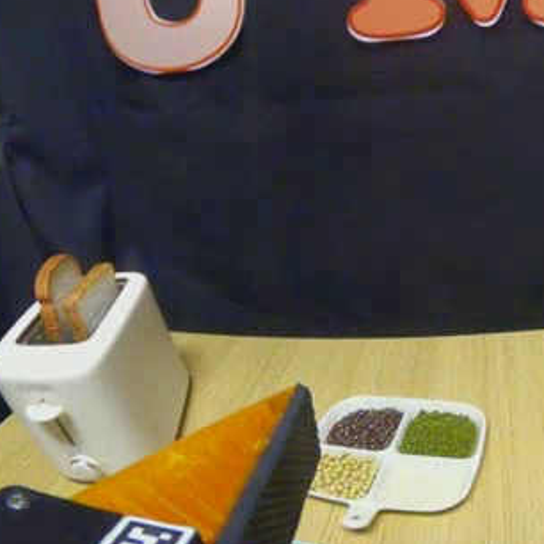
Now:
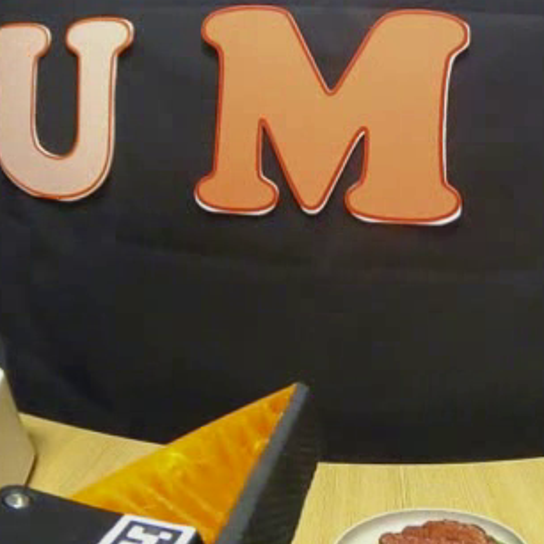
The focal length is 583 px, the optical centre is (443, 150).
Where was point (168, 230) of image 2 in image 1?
[318, 79]
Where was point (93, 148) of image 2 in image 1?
[221, 0]
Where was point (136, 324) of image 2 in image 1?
[295, 193]
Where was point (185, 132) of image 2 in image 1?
out of view
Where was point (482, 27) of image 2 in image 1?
out of view
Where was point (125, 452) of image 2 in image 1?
[300, 339]
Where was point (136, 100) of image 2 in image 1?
out of view
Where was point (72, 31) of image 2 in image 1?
out of view
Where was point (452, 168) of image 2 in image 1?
out of view
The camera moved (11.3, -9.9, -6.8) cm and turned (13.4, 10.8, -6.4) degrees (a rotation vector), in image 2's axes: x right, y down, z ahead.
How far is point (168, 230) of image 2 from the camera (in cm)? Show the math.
Match in image 1: (318, 79)
Lens distortion: too large to triangulate
Depth by eye ≈ 80.3 cm
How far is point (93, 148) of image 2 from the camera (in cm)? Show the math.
Match in image 1: (221, 0)
Lens distortion: too large to triangulate
Depth by eye ≈ 79.9 cm
